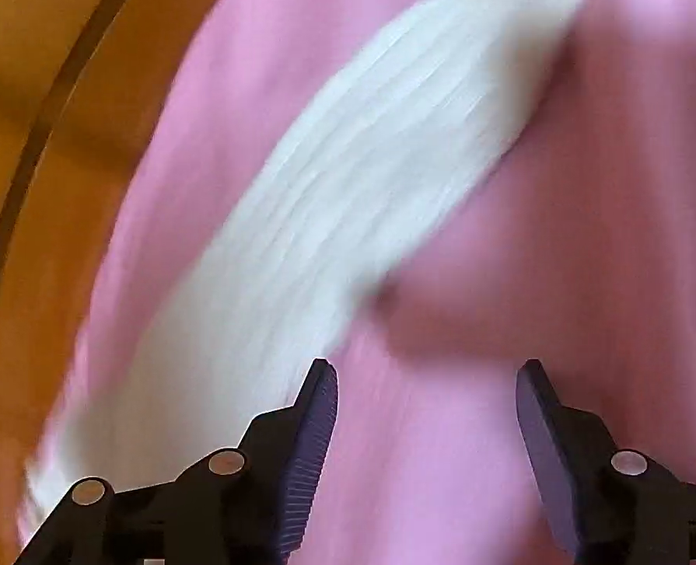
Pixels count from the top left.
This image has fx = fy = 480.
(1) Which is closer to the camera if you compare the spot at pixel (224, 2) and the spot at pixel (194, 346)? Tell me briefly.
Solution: The spot at pixel (194, 346) is closest.
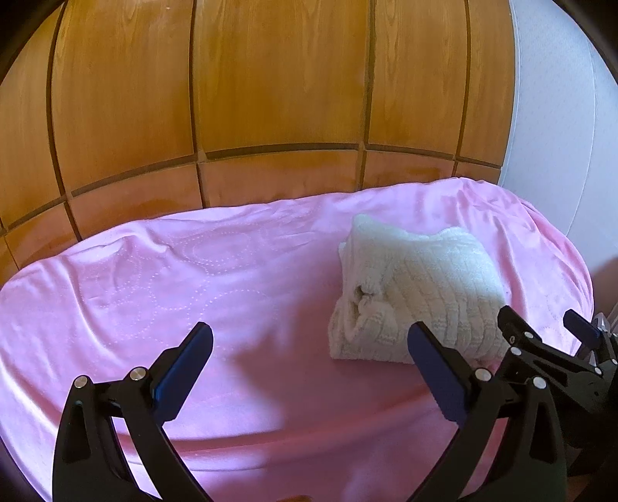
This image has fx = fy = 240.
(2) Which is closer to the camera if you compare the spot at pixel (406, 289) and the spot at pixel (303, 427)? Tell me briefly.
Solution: The spot at pixel (303, 427) is closest.
